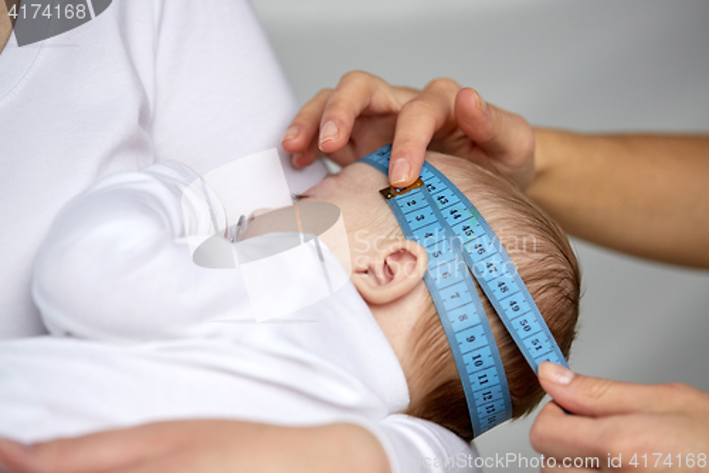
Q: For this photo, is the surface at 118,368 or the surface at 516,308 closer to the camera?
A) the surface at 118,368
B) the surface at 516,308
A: A
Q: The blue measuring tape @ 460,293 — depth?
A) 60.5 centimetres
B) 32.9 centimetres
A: B
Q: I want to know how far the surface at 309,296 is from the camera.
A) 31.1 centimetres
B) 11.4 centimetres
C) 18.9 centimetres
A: A
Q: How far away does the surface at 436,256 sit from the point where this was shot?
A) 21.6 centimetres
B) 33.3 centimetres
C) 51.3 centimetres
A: B
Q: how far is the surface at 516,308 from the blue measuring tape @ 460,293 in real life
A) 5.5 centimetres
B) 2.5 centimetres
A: B
